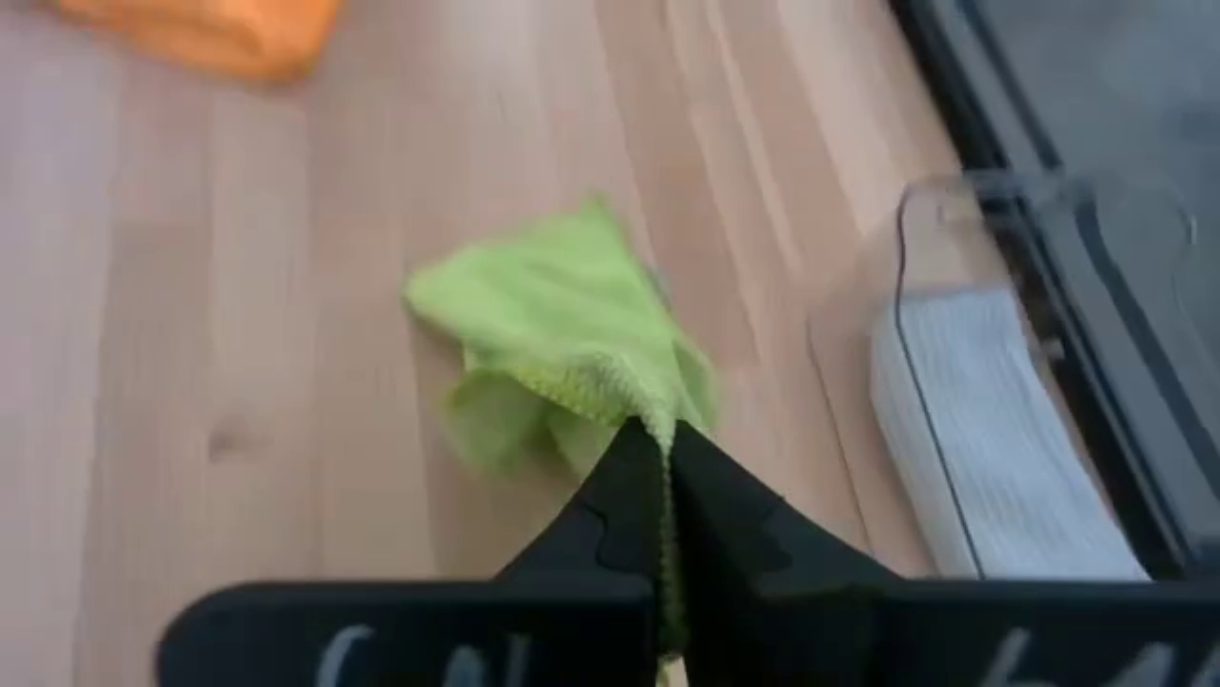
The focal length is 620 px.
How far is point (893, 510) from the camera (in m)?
0.326
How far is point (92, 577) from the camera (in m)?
0.260
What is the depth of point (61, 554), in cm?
26.1
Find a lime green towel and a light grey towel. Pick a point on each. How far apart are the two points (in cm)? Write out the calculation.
Lime green towel: pixel (527, 327), depth: about 30.8 cm
Light grey towel: pixel (1043, 531), depth: about 31.2 cm
Difference across the image: about 28.1 cm
Depth difference = 31.2 - 30.8 = 0.4 cm
Total distance = sqrt(difference across the image^2 + depth difference^2) = sqrt(28.1^2 + 0.4^2) = 28.1 cm
